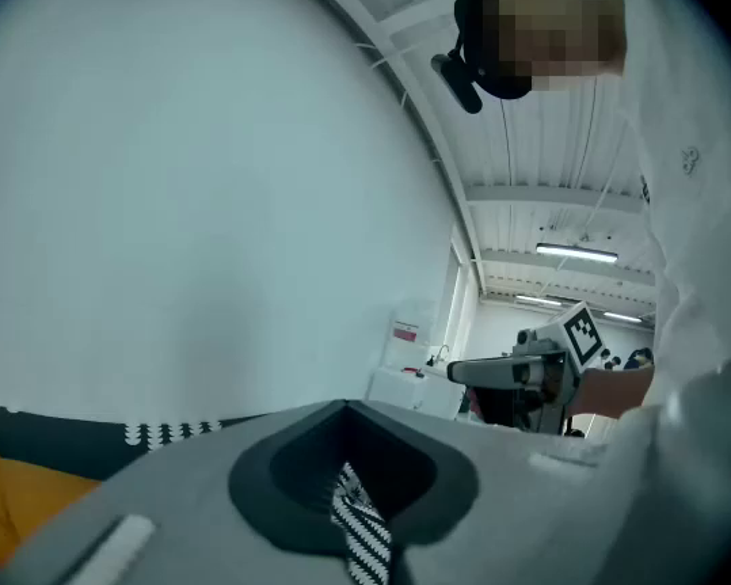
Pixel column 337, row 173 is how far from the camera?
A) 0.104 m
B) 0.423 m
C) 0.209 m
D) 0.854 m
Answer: D
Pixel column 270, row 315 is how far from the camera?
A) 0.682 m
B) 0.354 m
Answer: A
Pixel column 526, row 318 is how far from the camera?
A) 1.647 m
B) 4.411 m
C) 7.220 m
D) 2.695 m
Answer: B
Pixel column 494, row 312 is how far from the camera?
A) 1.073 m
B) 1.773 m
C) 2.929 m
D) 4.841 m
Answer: D
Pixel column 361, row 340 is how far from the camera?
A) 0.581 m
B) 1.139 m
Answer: B
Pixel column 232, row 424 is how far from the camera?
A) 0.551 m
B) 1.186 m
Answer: A
